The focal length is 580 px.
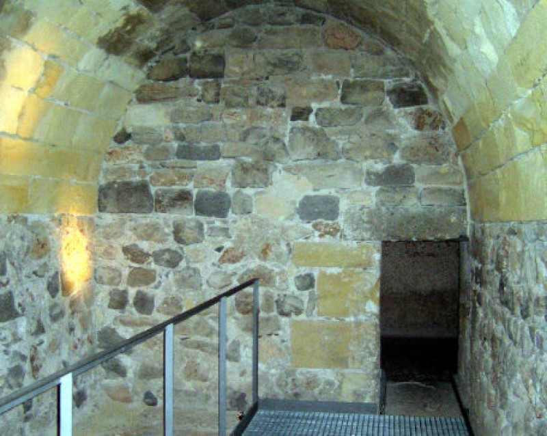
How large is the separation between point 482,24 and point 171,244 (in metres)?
2.49

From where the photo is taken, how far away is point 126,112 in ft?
12.8

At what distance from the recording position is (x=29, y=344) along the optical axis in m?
3.21

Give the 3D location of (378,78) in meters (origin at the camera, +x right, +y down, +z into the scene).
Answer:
(0.67, -0.89, 3.70)

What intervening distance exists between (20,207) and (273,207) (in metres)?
1.51

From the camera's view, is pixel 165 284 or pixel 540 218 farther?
pixel 165 284

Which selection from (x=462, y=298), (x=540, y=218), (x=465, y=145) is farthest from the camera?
(x=462, y=298)

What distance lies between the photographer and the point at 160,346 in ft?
12.6

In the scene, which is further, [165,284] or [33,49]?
[165,284]

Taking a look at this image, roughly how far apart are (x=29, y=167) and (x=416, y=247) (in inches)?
175

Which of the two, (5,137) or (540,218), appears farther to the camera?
(5,137)

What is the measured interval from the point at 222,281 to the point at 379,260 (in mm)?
1039

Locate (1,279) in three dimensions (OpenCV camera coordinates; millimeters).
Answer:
(-1392, 316, 2939)

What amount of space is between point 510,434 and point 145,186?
263 cm

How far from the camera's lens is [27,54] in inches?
104

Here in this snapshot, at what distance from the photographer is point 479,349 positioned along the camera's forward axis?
3131 millimetres

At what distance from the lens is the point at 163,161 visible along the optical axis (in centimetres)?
388

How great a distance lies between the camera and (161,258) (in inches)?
153

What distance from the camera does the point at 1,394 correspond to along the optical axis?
2.93m

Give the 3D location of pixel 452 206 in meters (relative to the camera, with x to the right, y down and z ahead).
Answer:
(1.13, -0.08, 3.65)

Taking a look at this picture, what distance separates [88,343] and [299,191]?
1741 millimetres

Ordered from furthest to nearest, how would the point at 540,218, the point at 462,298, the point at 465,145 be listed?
the point at 462,298 > the point at 465,145 > the point at 540,218

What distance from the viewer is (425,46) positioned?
9.72ft
